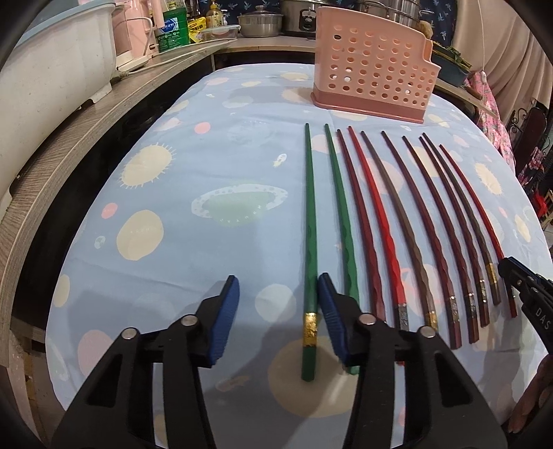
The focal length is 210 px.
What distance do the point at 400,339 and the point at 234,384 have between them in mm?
88

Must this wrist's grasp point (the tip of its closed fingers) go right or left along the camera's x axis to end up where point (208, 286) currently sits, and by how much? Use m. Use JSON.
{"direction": "left", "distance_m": 0.043}

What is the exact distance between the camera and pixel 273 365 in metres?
0.10

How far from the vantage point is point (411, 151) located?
0.20 meters

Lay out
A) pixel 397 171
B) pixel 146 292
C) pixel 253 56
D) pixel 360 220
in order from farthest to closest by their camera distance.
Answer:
pixel 253 56
pixel 397 171
pixel 360 220
pixel 146 292

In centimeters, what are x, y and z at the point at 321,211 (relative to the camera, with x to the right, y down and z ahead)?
(3.3, -1.0, 15.6)

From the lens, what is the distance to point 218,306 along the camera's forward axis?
87mm

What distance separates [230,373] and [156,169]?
193 millimetres

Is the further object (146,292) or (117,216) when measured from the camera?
(117,216)

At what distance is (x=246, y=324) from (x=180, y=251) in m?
0.07

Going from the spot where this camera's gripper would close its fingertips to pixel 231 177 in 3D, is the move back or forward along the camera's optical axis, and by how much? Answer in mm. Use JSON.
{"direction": "forward", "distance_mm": 46}

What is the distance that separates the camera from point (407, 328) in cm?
10.3

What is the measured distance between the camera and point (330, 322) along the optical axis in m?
0.09

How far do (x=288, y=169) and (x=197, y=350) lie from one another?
15.5 centimetres

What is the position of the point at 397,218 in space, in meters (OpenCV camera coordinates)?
(0.097, -0.005, 0.152)

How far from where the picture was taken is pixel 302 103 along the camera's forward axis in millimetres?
260

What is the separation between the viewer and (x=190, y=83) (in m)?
0.38

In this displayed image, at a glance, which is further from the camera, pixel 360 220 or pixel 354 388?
pixel 360 220

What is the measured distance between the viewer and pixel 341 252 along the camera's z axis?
0.450 ft

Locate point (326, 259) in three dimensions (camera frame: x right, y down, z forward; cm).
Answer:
(3.2, 2.3, 13.4)

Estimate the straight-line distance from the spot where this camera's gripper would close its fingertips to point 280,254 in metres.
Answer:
0.02

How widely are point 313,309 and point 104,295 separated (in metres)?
0.15

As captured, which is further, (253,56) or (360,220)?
(253,56)

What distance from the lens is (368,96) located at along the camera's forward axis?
0.757 feet

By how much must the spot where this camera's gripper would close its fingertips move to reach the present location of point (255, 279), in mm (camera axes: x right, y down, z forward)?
(-13, -1, -3)

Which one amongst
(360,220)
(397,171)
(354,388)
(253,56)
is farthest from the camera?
(253,56)

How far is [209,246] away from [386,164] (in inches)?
7.09
